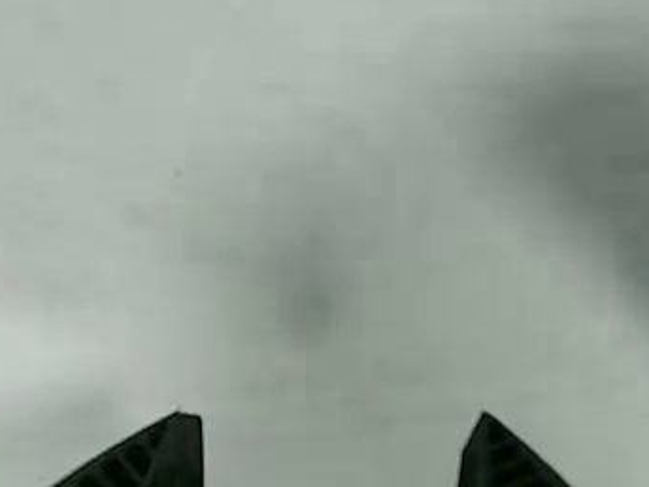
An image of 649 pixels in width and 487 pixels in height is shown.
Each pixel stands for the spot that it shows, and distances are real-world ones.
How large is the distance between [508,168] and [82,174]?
6.6cm

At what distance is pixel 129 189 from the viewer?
131 mm

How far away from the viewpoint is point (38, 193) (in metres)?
0.130

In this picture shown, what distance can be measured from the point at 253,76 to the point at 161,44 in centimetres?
1.4

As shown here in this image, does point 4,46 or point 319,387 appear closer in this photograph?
point 4,46

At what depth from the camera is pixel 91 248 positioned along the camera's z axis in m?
0.135

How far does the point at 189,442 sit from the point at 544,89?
0.241 ft

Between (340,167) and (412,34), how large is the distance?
0.070ft

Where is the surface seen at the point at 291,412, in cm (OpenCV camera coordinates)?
(-0.6, 3.0, 15.2)

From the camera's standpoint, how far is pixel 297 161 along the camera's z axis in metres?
0.132

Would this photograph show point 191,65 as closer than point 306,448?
Yes

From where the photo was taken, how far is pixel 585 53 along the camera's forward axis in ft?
0.425

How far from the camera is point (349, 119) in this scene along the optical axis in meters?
0.130

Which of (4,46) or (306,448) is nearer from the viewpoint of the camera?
(4,46)

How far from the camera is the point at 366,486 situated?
0.160m

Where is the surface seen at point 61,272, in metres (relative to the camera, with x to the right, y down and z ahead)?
(-0.043, 0.005, 0.136)

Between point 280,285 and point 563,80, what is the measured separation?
0.052 m

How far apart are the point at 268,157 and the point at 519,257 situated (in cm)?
4.4

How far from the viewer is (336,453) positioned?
0.156 meters

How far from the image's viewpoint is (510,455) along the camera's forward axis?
0.387ft

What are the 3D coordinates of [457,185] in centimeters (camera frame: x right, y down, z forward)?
(2.0, -0.9, 13.6)
